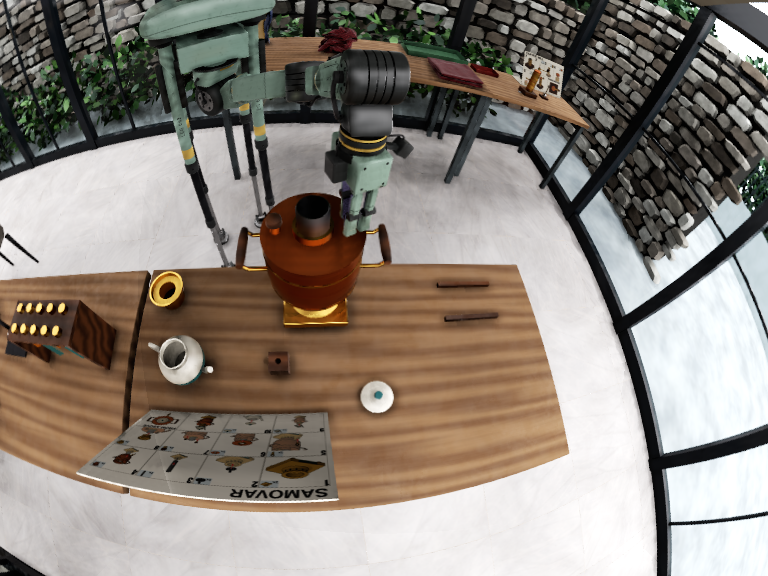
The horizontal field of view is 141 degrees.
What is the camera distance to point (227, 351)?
65.4 centimetres

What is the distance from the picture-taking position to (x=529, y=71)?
1.85 meters

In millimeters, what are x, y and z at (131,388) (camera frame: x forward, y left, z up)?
(610, 670, -267)

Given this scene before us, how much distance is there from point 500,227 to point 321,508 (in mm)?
2039

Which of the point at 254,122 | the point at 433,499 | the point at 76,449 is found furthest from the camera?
the point at 433,499

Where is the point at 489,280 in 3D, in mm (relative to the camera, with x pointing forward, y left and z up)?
(887, -311, 22)

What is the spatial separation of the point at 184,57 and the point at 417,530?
1.89 m

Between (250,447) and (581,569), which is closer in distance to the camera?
(250,447)

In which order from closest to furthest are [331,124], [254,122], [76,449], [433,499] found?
[76,449], [254,122], [433,499], [331,124]

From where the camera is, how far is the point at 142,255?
1501 mm

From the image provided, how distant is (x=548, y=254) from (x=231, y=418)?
7.203ft

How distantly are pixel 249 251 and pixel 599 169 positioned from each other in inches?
99.04

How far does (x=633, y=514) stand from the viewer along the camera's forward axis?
1.16 metres

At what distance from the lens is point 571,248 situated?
2.15 metres

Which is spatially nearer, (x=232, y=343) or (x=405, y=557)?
(x=232, y=343)

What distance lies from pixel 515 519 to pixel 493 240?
5.577ft

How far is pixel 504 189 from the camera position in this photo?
7.674ft

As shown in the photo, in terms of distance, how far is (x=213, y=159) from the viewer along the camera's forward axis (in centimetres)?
198.3

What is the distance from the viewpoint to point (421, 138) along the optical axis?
2494 mm

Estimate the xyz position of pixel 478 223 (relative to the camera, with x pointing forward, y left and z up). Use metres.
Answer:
(2.067, -0.654, 0.446)

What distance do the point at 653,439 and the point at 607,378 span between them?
607 millimetres

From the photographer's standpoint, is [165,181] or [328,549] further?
[165,181]

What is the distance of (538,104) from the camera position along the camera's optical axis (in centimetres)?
174.9
